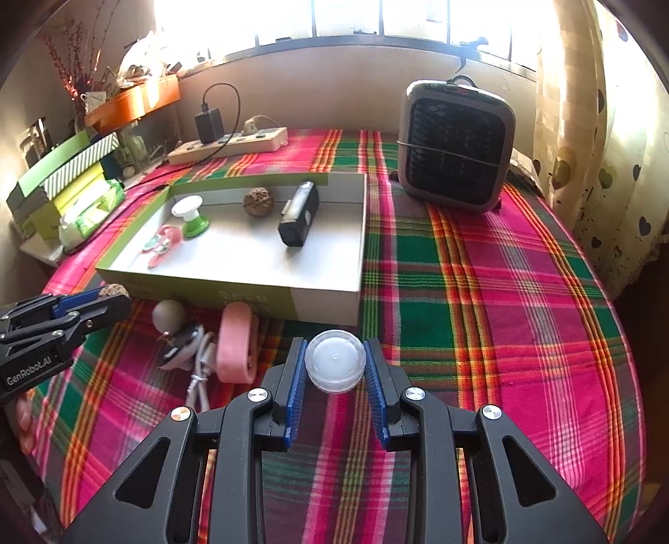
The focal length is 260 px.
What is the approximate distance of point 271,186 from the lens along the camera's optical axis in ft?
0.820

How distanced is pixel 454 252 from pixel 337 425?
165mm

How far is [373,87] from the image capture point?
0.415 metres

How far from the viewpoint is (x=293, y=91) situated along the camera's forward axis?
17.68 inches

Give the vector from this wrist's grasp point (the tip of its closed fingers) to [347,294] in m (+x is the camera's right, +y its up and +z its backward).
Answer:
(0.007, 0.029, -0.008)

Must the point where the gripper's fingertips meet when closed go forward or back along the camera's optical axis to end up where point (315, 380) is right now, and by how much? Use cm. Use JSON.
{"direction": "back", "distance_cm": 2.3}

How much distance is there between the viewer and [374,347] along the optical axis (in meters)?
0.107

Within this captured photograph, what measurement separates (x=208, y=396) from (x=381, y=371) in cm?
10.9

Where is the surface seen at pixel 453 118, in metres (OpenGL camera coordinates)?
(0.110, 0.147, -0.181)

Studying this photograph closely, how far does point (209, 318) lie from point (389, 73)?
0.534m

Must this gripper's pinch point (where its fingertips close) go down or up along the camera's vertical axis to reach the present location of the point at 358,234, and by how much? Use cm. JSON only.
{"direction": "up", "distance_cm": 7.7}

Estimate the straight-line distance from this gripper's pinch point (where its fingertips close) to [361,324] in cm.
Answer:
3.9

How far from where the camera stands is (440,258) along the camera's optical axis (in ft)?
0.659

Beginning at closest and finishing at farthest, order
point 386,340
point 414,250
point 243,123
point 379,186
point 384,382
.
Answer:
point 384,382, point 386,340, point 414,250, point 379,186, point 243,123

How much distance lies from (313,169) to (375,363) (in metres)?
0.294

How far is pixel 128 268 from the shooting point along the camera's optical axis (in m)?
0.208

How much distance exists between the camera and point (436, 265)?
19.6 cm

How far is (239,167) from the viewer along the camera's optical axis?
0.347 meters

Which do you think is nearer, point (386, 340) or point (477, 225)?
point (386, 340)

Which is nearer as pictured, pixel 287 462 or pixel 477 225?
pixel 287 462

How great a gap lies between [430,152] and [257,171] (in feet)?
0.754

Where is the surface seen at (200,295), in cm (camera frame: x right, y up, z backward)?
(-9.0, -1.0, -15.9)

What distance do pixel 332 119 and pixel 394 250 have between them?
1.410ft

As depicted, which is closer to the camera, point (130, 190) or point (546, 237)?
point (546, 237)

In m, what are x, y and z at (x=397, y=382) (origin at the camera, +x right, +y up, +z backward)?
(0.023, -0.036, -0.084)

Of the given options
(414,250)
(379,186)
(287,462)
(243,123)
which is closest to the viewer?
(287,462)

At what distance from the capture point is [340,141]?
1.357 feet
